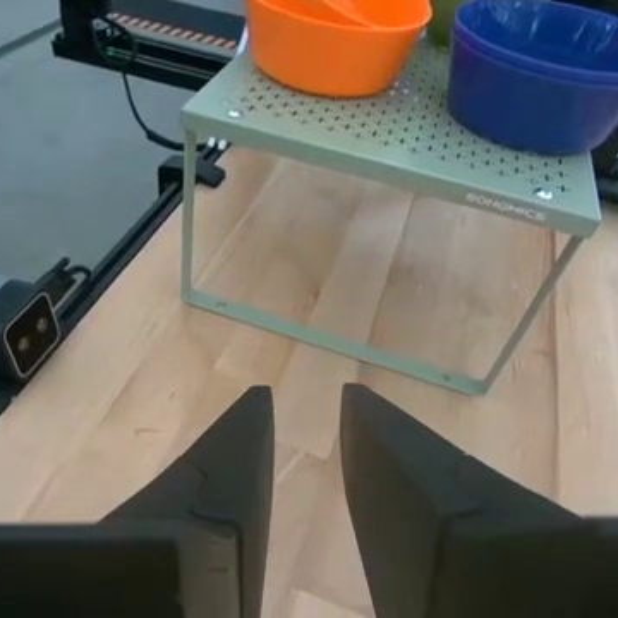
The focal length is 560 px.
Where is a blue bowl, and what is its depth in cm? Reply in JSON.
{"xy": [565, 42], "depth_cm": 35.2}
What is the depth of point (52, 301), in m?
0.370
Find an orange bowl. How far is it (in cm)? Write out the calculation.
Location: (333, 57)
Edges: (251, 48), (411, 48)
Size in pixels = 411 − 251 = 160 px
Actual size ≈ 9.5 cm
Depth = focal length × actual size / size in pixels = 560 × 9.5 / 160 = 33.2 cm
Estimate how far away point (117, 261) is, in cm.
45.6
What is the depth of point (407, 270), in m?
0.481
